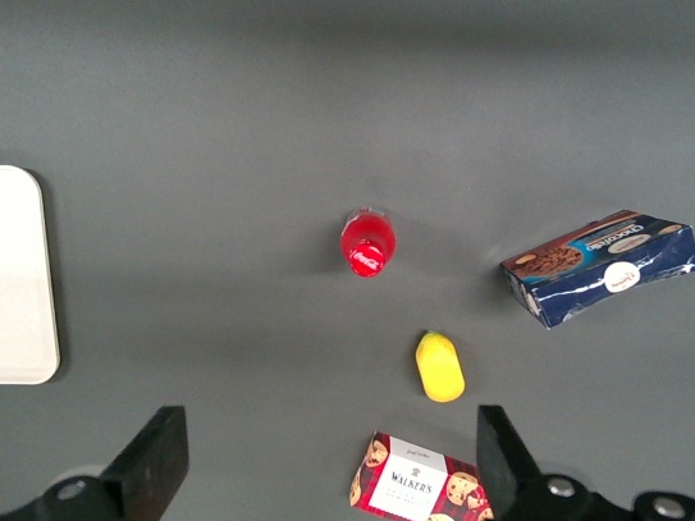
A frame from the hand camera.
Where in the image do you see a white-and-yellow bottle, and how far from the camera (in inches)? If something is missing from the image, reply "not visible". not visible
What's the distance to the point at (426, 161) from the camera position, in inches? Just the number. 21.7
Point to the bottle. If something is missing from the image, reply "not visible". (369, 246)
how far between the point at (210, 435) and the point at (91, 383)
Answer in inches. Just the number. 6.4
